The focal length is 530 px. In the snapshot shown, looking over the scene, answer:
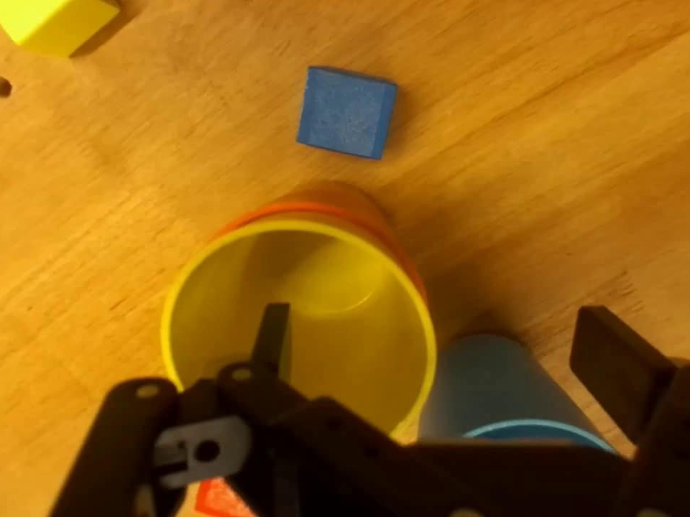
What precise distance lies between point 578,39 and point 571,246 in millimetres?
87

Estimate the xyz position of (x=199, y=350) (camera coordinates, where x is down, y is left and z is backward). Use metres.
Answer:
(0.031, 0.050, -0.178)

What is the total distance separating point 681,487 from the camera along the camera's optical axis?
0.076 m

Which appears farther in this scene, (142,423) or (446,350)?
(446,350)

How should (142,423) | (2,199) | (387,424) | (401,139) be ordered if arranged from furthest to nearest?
(2,199), (401,139), (387,424), (142,423)

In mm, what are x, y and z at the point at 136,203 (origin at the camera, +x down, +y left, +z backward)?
(-26, 98, -246)

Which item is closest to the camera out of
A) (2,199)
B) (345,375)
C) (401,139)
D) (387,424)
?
(387,424)

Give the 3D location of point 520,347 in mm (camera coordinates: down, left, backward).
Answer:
(41, -81, -247)

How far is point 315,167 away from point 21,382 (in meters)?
0.204

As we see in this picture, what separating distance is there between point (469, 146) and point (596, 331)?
0.347 feet

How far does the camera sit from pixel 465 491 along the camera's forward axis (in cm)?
7.4

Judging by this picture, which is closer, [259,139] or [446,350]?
[259,139]

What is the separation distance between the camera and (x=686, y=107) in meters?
0.217

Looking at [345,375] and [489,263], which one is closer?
[345,375]

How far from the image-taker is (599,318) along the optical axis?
0.486ft

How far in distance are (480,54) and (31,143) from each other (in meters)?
0.202

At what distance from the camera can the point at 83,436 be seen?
29.6 cm

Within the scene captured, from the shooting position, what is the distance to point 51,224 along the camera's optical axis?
253 millimetres

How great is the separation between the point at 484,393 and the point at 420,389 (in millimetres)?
48

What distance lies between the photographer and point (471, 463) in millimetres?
91

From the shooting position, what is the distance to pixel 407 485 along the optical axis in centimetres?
7.5

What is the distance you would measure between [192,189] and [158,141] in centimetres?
2.6

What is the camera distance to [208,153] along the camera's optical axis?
23.6 centimetres
